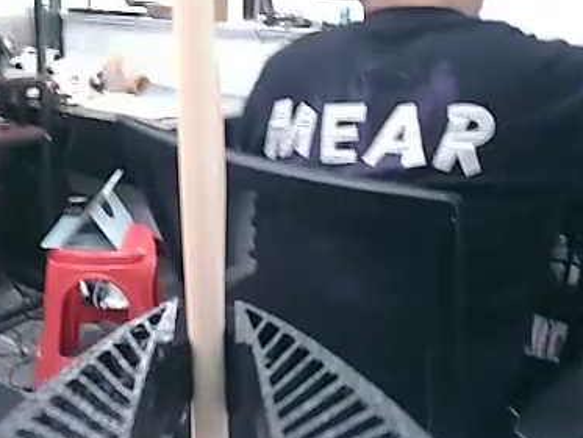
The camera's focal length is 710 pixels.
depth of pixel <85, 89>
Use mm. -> Approximately 1618mm.
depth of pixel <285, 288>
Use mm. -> Approximately 732mm.
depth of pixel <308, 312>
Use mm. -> Approximately 725mm.
